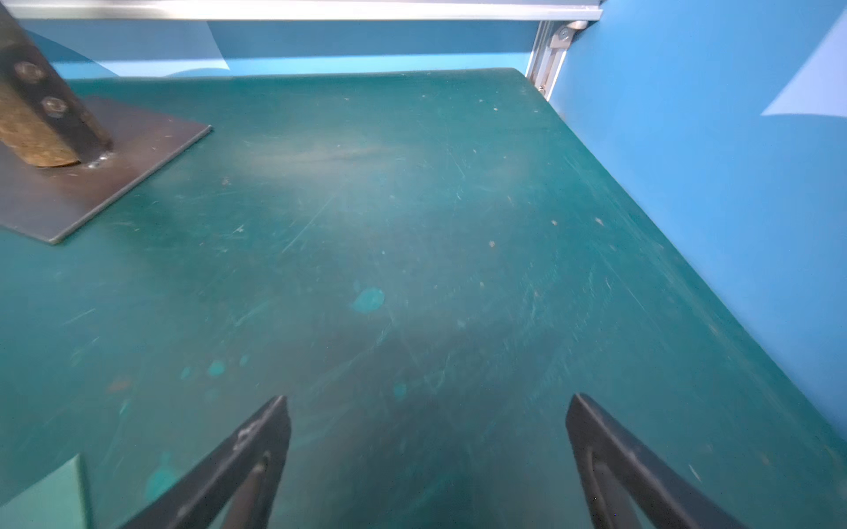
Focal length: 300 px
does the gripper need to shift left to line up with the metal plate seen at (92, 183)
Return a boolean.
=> true
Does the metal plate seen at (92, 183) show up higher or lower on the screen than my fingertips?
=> In the image, the metal plate seen at (92, 183) appears higher than the fingertips.
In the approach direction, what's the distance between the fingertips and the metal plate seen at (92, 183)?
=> 6.6 inches along the approach axis.
